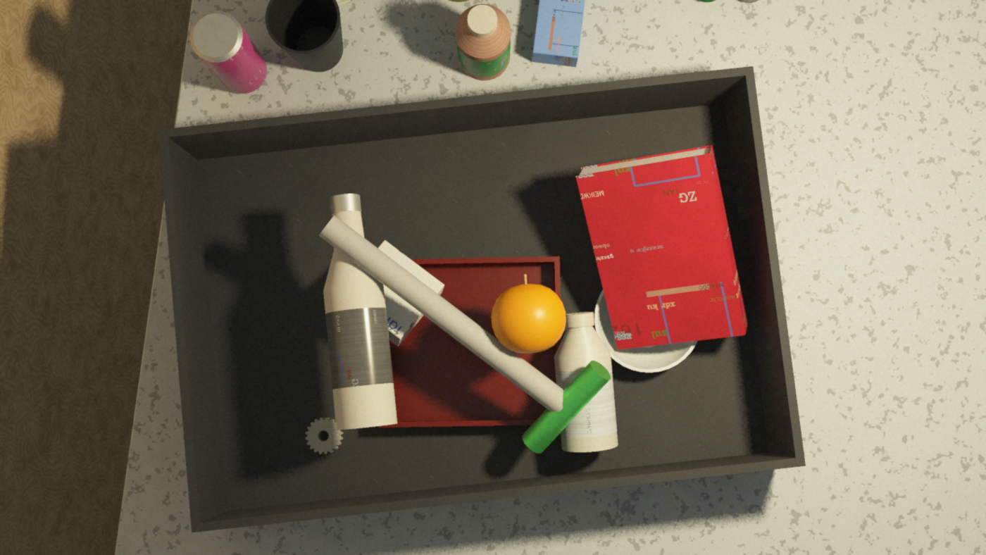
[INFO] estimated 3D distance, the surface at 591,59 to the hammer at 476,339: 0.36 meters.
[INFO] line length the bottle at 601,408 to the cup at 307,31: 0.53 meters.
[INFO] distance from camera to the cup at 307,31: 1.33 meters.
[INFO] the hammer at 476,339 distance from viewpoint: 1.17 meters.
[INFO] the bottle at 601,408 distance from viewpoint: 1.21 meters.
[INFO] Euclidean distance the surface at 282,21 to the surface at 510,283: 0.37 meters.
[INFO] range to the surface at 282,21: 1.26 meters.
